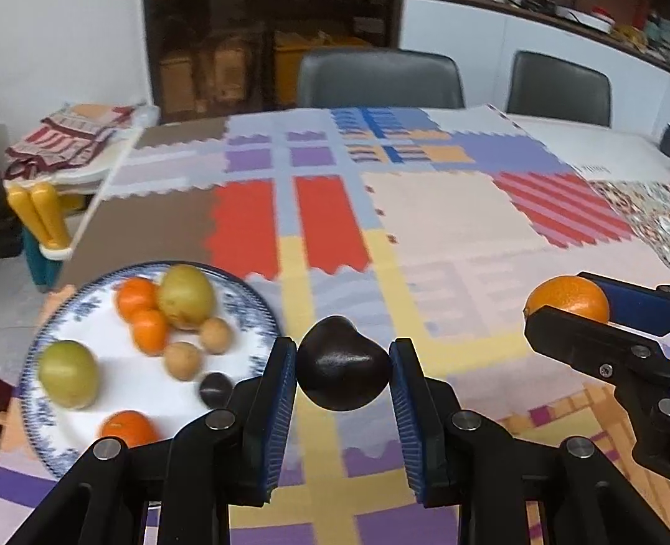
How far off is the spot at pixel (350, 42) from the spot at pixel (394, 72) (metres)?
around 0.664 m

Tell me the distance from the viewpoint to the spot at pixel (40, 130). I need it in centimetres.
around 108.5 cm

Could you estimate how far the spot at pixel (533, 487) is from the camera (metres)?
around 0.064 m

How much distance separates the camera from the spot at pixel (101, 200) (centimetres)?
around 42.7 cm

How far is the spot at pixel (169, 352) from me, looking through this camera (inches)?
around 9.6 in

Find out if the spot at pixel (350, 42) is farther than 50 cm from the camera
yes

